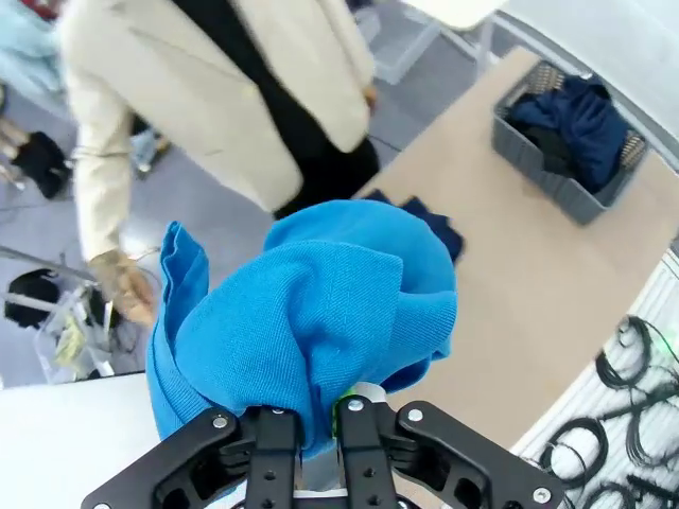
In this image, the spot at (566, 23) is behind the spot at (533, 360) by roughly 87 cm.
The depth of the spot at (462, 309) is 72 cm.
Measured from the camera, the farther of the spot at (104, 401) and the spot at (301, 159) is the spot at (104, 401).
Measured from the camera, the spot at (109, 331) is 190 cm away.
